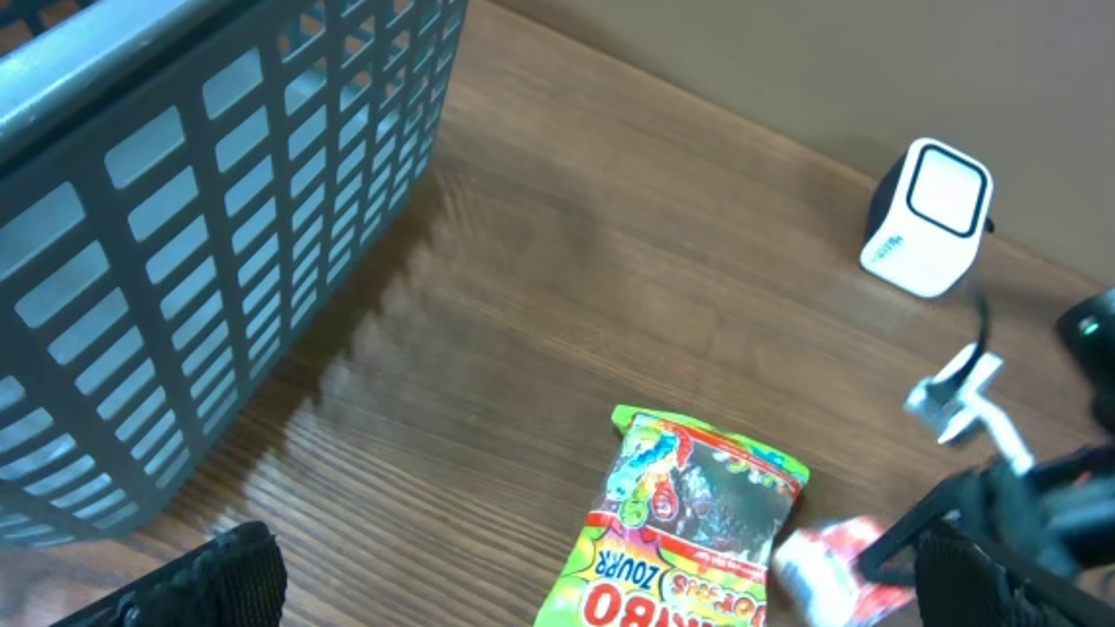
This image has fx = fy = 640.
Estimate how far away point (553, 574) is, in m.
0.373
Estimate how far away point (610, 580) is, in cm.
35.1
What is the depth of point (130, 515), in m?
0.299
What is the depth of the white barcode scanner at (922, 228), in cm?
60.1
